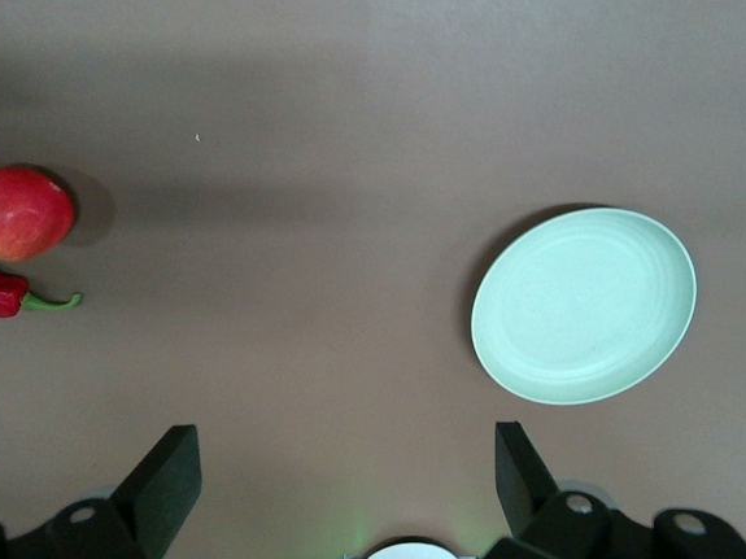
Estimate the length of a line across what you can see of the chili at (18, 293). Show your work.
Actual span ≈ 3.7 cm
Endpoints: (12, 316), (22, 278)
Span in pixels = sqrt((22 - 12)^2 + (316 - 278)^2) = 39 px
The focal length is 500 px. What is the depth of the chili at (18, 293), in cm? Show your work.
Distance = focal length * actual span / span in pixels = 500 * 3.7 / 39 = 47.4 cm
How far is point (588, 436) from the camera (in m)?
0.60
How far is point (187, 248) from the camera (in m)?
0.48
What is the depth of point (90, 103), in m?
0.43
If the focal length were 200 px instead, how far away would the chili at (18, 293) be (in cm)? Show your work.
Distance = focal length * actual span / span in pixels = 200 * 3.7 / 39 = 19.0 cm
